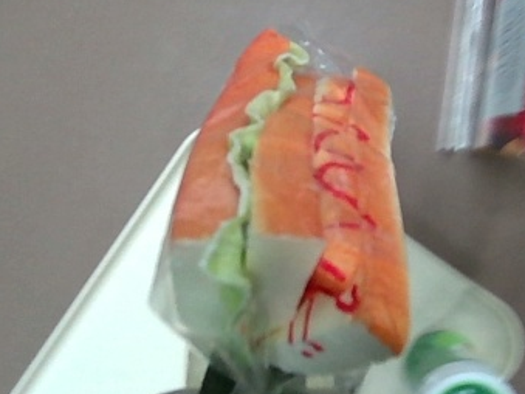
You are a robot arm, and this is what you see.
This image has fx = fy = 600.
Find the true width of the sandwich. 2.1 inches.
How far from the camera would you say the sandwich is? 4.7 inches.
